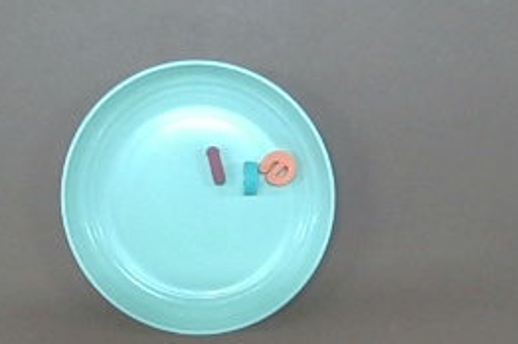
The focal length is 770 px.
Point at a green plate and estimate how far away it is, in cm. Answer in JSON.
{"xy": [196, 256], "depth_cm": 57.7}
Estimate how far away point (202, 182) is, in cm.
56.7
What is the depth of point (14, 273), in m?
0.587
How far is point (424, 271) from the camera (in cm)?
58.4
